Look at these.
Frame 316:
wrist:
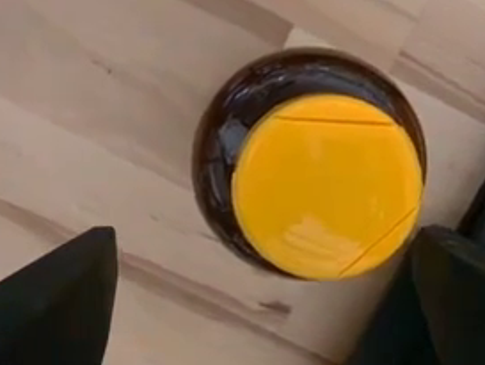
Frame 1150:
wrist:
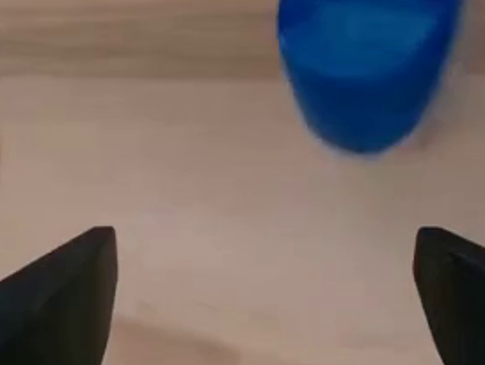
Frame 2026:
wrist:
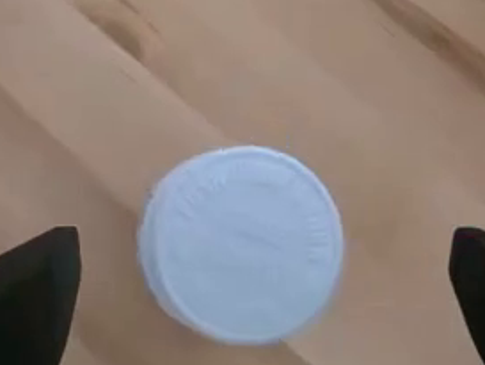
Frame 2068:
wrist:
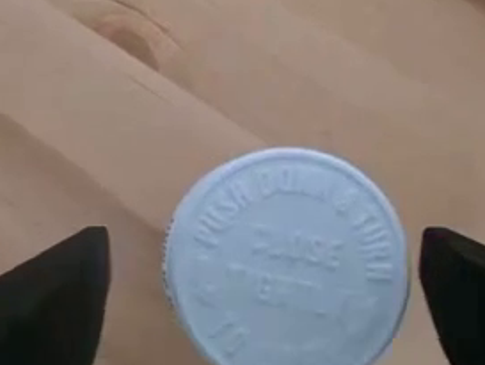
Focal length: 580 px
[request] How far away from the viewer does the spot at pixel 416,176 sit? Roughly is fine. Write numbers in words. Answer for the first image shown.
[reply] fifteen centimetres
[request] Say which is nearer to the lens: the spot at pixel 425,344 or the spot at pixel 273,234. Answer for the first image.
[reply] the spot at pixel 273,234
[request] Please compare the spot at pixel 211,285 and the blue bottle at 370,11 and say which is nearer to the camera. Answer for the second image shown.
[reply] the blue bottle at 370,11
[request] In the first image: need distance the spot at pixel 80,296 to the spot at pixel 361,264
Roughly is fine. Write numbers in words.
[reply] eight centimetres
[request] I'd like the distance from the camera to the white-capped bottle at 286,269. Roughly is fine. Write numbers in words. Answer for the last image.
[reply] ten centimetres
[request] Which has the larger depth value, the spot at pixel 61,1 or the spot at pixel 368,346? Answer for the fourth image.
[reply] the spot at pixel 61,1
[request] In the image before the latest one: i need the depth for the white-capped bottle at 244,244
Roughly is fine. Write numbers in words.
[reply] thirteen centimetres
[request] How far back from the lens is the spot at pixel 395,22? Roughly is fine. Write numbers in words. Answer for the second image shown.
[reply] thirteen centimetres
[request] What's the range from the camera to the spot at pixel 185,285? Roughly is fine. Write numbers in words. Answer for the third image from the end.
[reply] twenty-five centimetres
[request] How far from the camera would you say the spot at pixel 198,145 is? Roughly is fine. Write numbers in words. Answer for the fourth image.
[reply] twenty centimetres
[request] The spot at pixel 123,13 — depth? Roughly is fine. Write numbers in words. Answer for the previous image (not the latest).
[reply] twenty-two centimetres
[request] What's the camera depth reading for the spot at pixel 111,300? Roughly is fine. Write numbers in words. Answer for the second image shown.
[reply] ten centimetres
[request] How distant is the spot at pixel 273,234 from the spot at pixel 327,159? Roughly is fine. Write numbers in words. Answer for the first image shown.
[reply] two centimetres
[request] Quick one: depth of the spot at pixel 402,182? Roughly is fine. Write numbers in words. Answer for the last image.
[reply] twenty centimetres
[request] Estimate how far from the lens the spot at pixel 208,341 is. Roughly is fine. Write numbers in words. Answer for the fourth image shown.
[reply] ten centimetres
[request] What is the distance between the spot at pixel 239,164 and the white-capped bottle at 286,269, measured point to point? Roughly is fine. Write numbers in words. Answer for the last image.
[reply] two centimetres
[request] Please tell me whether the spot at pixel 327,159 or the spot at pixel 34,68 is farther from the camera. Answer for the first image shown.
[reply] the spot at pixel 34,68
